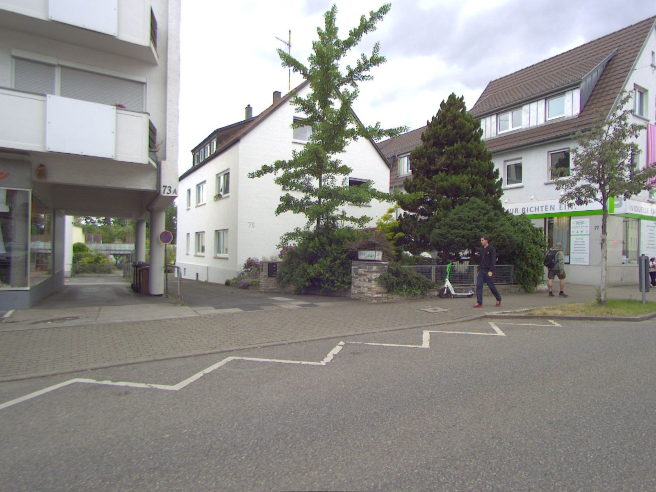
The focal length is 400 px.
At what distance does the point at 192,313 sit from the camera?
8537mm

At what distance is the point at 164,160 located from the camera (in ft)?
35.1

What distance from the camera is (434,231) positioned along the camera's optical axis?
48.3 feet

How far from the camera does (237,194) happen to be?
19411mm

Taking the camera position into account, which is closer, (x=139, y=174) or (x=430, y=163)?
(x=139, y=174)

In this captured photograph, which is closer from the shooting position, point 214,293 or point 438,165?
point 214,293

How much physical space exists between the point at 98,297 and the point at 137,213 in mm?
5905

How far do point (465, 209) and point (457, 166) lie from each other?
397cm

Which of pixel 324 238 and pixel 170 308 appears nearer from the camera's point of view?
pixel 170 308

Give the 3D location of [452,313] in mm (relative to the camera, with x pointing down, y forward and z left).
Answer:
(1526, 9592, -2934)

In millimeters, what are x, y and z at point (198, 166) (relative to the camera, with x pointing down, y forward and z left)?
(-4866, 25561, 8263)

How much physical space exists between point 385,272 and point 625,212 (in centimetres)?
1470

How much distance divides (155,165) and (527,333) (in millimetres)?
9661

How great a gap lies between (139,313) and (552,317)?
30.7ft

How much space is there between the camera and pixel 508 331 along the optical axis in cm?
785

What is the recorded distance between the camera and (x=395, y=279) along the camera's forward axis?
11717 mm

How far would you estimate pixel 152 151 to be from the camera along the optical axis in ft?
34.8

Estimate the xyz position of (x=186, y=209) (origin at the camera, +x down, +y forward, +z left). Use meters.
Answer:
(-2.48, 28.26, 10.00)

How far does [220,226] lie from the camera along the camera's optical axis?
2145cm

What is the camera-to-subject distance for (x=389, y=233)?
60.0 feet

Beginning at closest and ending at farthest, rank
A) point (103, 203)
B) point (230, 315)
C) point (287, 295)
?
point (230, 315) < point (287, 295) < point (103, 203)

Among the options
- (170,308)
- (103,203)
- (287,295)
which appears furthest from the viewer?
(103,203)

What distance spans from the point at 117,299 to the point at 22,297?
200 cm
